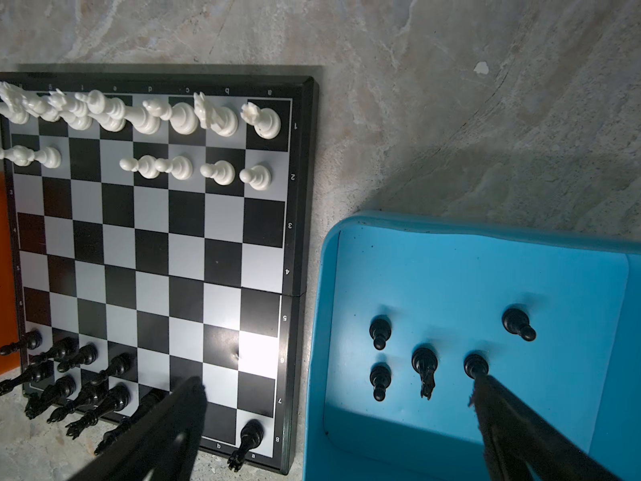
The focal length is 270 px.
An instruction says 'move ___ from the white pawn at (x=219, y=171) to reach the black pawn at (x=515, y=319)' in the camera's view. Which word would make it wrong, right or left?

left

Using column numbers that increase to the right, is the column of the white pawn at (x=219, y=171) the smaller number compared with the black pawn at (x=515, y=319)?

yes

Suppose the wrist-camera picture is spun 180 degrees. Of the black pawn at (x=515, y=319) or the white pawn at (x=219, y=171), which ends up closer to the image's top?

the black pawn

